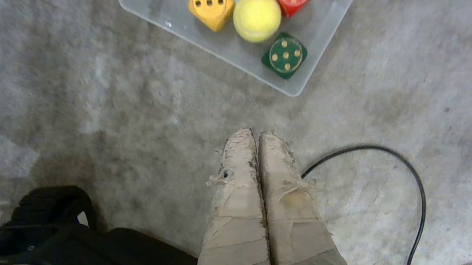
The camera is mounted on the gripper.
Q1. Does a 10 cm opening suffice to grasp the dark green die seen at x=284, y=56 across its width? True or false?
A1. True

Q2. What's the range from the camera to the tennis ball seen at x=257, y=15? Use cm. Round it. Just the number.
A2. 37

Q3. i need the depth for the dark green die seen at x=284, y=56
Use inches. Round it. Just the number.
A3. 15

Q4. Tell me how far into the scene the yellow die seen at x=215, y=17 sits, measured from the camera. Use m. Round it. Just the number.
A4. 0.38

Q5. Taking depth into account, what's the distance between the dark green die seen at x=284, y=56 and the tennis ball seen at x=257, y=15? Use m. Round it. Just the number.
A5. 0.06

